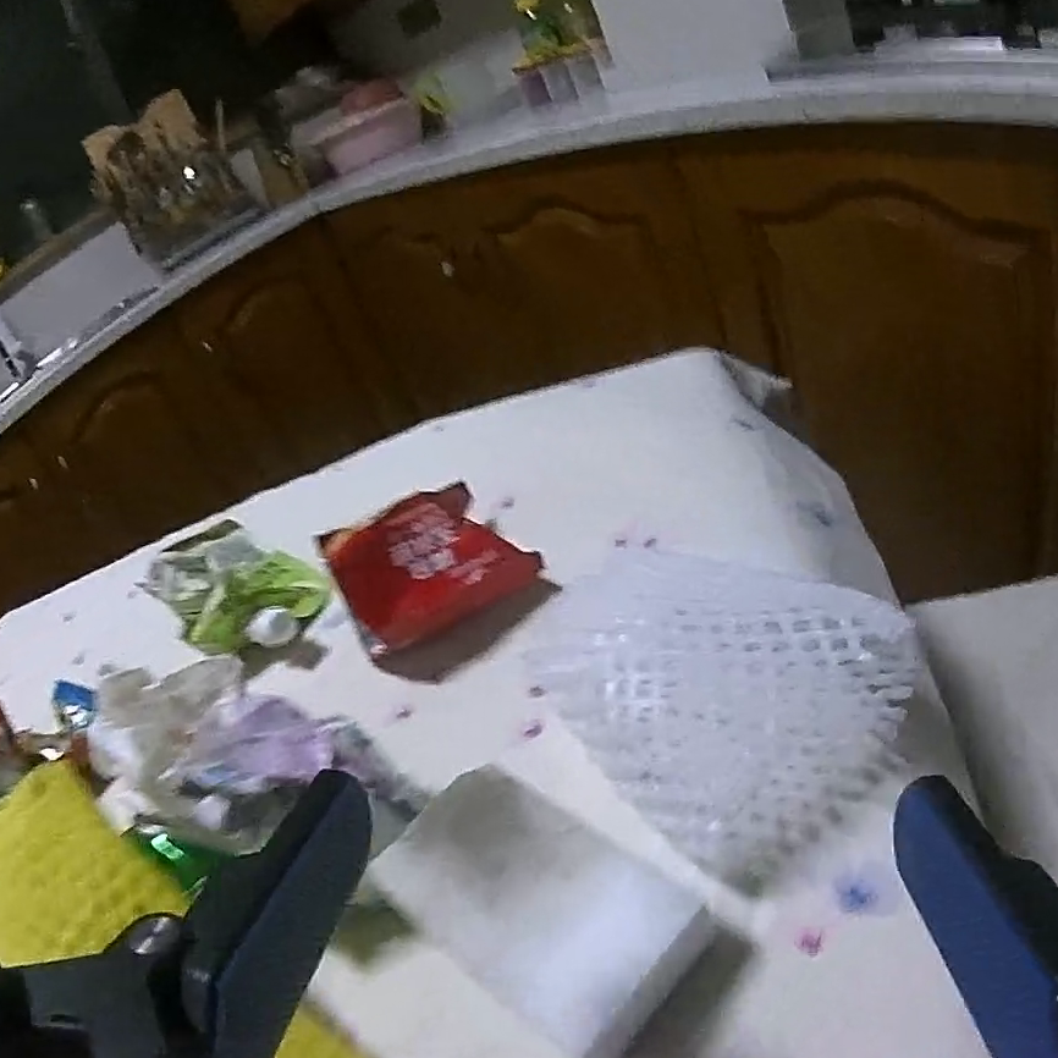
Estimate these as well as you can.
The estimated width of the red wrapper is 2.7 inches.
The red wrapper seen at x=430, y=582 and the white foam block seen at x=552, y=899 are 6.1 inches apart.
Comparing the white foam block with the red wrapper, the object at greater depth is the red wrapper.
